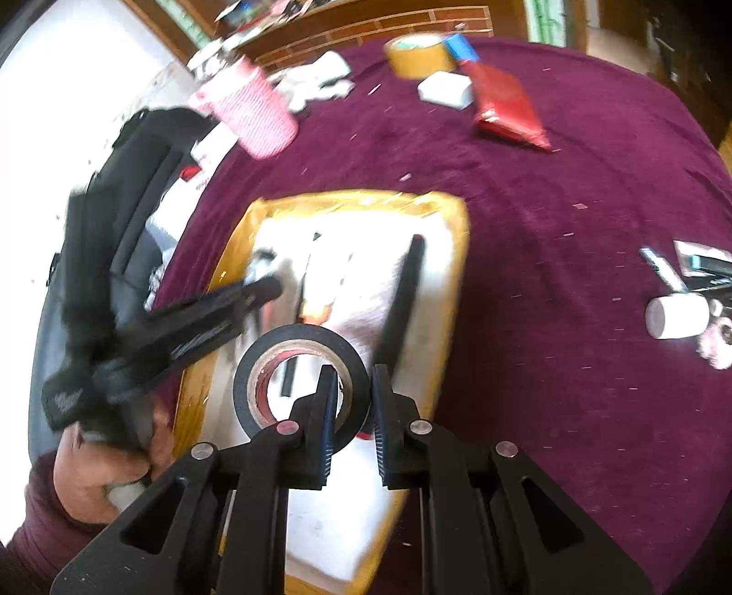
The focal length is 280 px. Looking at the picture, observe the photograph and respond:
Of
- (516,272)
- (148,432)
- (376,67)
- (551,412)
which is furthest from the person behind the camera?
(376,67)

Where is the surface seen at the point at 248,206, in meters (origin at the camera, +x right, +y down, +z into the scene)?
(-0.128, -0.116, 0.317)

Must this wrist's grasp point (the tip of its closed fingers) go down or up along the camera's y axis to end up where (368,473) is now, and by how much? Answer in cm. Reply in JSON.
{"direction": "down", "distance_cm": 7.8}

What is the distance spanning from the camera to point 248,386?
0.407 feet

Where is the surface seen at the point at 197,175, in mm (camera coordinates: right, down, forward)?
(-571, -463, 853)

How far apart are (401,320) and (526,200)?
0.151m

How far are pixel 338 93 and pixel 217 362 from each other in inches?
15.66

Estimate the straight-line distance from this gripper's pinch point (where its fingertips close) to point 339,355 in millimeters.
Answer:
15

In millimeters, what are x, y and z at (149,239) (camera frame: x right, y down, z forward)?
(-796, -240, 877)

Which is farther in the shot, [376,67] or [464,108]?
[376,67]

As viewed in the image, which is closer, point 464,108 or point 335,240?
point 335,240

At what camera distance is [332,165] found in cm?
28.7

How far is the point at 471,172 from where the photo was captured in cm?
22.1

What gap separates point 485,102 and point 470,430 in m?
0.284

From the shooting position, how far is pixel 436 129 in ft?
0.838

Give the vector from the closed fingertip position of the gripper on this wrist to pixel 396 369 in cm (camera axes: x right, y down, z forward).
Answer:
(2.7, 0.7, 4.4)

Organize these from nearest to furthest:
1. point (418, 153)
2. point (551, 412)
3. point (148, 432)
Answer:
point (148, 432), point (551, 412), point (418, 153)

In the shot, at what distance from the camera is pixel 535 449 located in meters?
0.134

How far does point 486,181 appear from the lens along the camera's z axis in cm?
21.3

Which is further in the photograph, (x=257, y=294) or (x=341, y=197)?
(x=341, y=197)

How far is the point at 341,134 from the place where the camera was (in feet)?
1.001

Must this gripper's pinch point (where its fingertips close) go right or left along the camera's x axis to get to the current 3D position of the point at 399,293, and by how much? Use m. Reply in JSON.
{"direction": "right", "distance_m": 0.030}

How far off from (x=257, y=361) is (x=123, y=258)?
1.082m

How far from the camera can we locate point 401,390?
0.172m

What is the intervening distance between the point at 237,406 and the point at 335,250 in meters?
0.137

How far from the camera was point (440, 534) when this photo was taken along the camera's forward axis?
3.9 cm

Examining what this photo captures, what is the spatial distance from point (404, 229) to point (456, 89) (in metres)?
0.212
